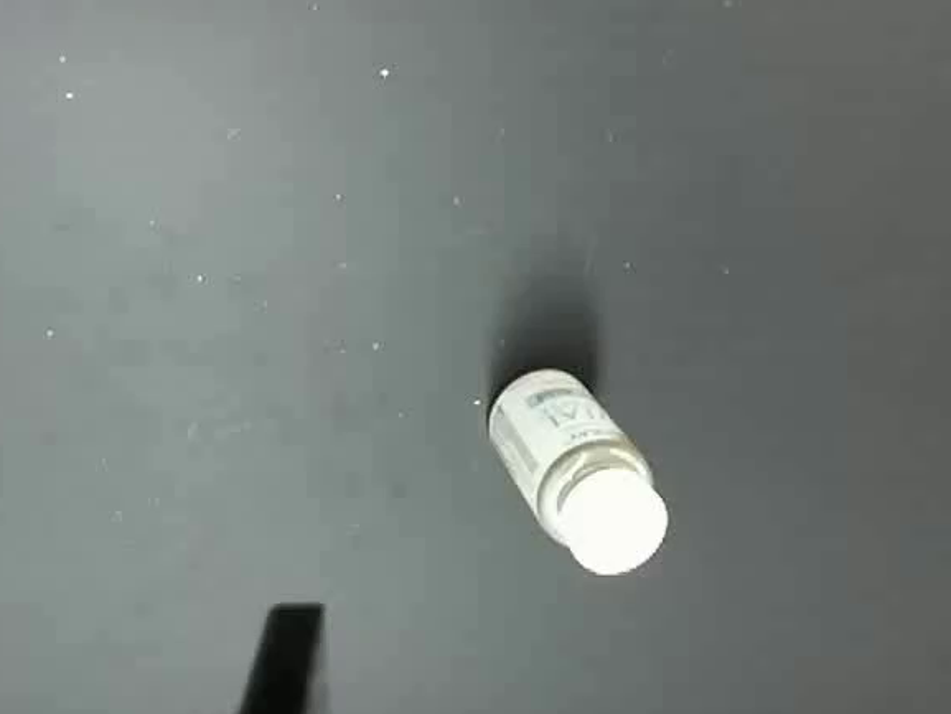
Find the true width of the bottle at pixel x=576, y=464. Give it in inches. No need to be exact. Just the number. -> 2
